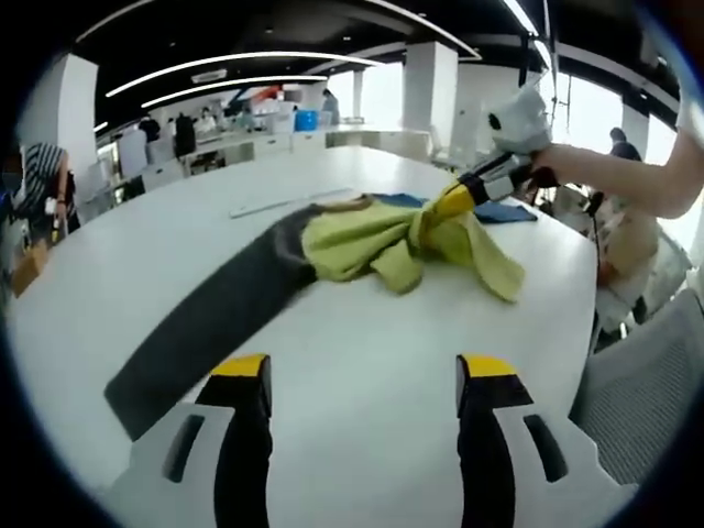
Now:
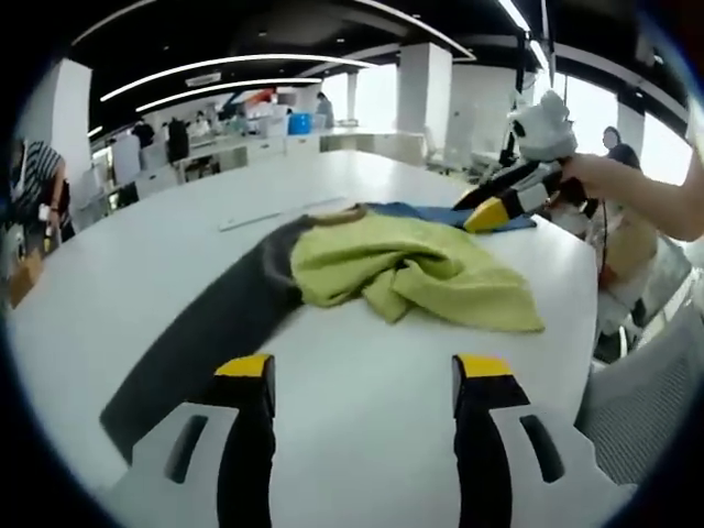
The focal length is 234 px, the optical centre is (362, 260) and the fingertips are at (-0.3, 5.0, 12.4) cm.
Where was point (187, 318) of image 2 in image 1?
[200, 295]
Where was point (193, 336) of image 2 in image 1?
[206, 311]
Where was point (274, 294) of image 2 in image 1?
[286, 272]
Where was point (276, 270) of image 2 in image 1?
[288, 251]
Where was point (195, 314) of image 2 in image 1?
[208, 291]
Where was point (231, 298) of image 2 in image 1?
[244, 276]
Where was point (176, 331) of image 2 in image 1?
[188, 307]
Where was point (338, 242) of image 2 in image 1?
[346, 225]
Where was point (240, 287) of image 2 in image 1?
[253, 267]
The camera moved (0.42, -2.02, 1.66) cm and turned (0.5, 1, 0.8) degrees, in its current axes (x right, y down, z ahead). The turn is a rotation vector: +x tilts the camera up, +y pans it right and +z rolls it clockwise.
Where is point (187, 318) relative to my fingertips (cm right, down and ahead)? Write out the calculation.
Same point in image 1: (200, 295)
Lens distortion: too large to triangulate
Depth ≈ 21.2 cm
Right of the camera ≈ -20.5 cm
Down from the camera ≈ 6.8 cm
From the fingertips = (right, down, depth) - fingertips = (-20.5, 6.8, 21.2) - (-0.3, 5.0, 12.4) = (-20.2, 1.8, 8.8) cm
Between the fingers? no
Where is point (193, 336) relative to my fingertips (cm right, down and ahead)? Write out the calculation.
Same point in image 1: (206, 311)
Lens distortion: too large to triangulate
Depth ≈ 19.4 cm
Right of the camera ≈ -18.3 cm
Down from the camera ≈ 8.2 cm
From the fingertips = (right, down, depth) - fingertips = (-18.3, 8.2, 19.4) - (-0.3, 5.0, 12.4) = (-18.0, 3.2, 7.0) cm
Between the fingers? no
